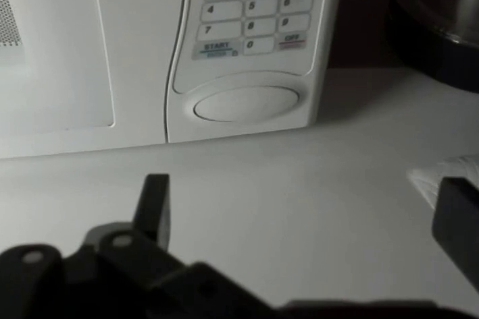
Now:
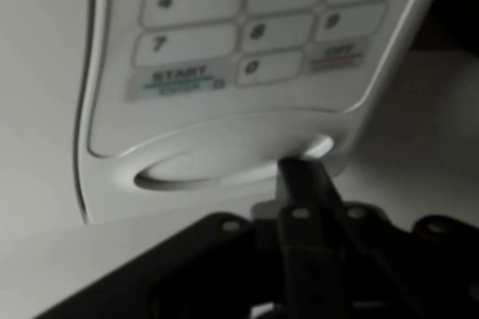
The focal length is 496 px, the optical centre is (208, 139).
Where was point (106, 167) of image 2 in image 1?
[180, 100]
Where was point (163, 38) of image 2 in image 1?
[209, 27]
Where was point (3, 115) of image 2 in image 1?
[138, 63]
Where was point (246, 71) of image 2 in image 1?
[247, 46]
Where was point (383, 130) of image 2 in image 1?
[348, 111]
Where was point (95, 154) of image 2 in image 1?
[176, 91]
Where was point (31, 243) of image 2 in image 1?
[133, 161]
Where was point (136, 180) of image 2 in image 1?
[194, 112]
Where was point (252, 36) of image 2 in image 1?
[248, 27]
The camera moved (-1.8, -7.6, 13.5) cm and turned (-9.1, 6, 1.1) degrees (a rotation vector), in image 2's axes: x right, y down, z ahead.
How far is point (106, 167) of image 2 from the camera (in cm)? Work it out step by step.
Same point in image 1: (180, 100)
Lens distortion: small
Without the rotation = (180, 100) rotated by (9.1, -6, -1.1) degrees = (124, 19)
Shift in y = 19 - 167 = -148 px
Pixels from centre = 19 - 139 = -120 px
Depth = (focal length * move down - pixels from centre * move ahead) / shift = (496 * (-7.6) - (-120) * 13.5) / (-148) = (-3769.6 - (-1620)) / (-148) = -2149.6 / (-148) = 14.5 cm
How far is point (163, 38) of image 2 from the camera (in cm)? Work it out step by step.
Same point in image 1: (209, 27)
Lens distortion: small
Without the rotation = (209, 27) rotated by (9.1, -6, -1.1) degrees = (152, -60)
Shift in y = -60 - 38 = -98 px
Pixels from centre = -60 - 139 = -199 px
Depth = (focal length * move down - pixels from centre * move ahead) / shift = (496 * (-7.6) - (-199) * 13.5) / (-98) = (-3769.6 - (-2686.5)) / (-98) = -1083.1 / (-98) = 11.1 cm
